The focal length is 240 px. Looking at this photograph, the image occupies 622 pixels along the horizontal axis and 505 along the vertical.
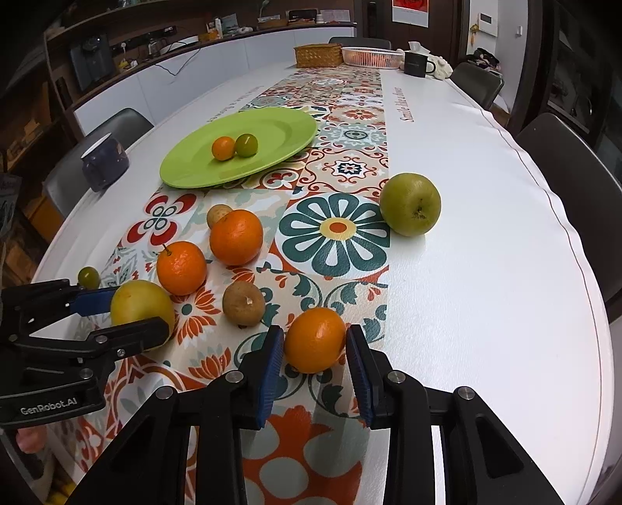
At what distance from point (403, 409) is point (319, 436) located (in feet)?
0.247

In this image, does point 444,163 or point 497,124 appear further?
point 497,124

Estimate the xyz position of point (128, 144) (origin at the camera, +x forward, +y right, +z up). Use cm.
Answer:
(43.6, -50.1, 33.2)

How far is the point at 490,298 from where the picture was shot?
0.148 metres

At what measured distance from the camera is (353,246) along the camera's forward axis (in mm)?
181

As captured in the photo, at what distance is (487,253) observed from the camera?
0.559 ft

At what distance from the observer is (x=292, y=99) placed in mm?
410

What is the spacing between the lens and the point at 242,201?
222 mm

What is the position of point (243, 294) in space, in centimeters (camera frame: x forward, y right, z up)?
(13.8, -4.2, -1.6)

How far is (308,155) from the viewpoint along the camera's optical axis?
261 mm

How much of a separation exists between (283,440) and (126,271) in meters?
0.211

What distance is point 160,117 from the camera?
2.877ft

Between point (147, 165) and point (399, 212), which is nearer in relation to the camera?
point (399, 212)

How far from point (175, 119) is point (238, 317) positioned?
0.622 metres

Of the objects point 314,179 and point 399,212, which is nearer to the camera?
point 399,212

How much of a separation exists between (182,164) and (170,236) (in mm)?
130

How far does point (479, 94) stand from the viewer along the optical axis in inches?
18.22

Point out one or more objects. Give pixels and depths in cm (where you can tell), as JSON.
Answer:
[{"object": "dark cup", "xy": [416, 64]}, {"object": "green apple", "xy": [410, 204], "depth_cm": 15.4}, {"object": "pink tray", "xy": [371, 56]}, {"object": "wicker basket", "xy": [318, 55]}, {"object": "dark mug", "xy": [104, 161]}]
